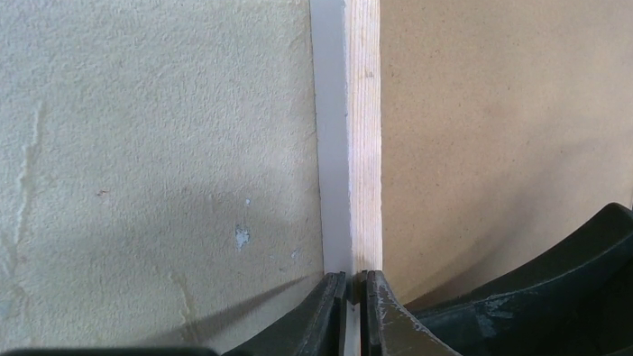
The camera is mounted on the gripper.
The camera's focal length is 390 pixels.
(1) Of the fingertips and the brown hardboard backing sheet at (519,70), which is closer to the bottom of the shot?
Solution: The fingertips.
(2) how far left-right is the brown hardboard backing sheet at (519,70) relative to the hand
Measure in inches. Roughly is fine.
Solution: 4 in to the right.
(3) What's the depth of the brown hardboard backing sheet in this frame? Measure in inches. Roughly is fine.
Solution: About 9 in.
